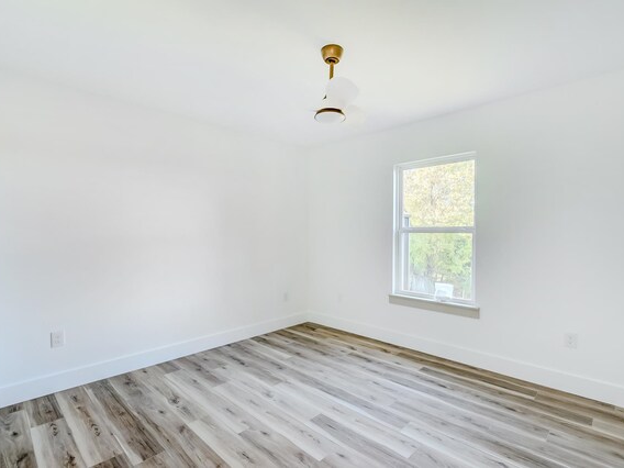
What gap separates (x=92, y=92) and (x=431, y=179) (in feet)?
10.2

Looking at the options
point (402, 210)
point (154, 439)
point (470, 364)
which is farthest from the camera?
point (402, 210)

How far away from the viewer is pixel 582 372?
2.51 meters

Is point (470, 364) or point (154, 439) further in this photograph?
point (470, 364)

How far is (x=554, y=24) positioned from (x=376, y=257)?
2.55m

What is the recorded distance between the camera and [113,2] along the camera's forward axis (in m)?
1.76

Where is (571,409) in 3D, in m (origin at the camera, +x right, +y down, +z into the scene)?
(1.81, 1.22, 2.33)

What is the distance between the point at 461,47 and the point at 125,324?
3326mm

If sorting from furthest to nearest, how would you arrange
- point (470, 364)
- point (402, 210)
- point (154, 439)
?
1. point (402, 210)
2. point (470, 364)
3. point (154, 439)

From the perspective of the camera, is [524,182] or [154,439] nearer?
[154,439]

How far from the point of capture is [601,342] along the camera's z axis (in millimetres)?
2436

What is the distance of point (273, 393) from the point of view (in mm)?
2631

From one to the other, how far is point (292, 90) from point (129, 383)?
270 cm

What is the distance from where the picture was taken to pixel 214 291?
12.0 ft

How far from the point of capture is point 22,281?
8.33ft

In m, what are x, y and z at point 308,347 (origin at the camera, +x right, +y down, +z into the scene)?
(-0.04, 1.20, 3.62)

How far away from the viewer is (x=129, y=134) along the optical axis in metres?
3.04

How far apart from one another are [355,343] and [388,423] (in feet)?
5.04

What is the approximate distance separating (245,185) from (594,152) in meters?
3.19

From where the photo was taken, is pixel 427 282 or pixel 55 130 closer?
pixel 55 130

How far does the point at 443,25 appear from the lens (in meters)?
1.88

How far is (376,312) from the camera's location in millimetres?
3880

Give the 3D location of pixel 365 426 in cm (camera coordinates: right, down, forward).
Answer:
(34, 123, 218)
